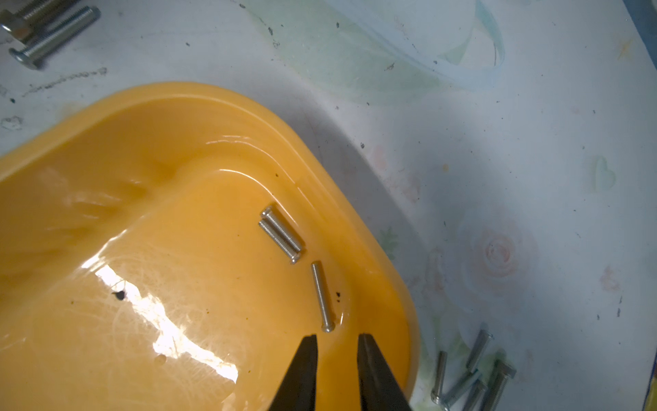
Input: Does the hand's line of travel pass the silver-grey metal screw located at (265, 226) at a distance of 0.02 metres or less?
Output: no
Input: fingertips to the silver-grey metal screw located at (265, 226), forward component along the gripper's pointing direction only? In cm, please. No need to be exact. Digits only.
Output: 7
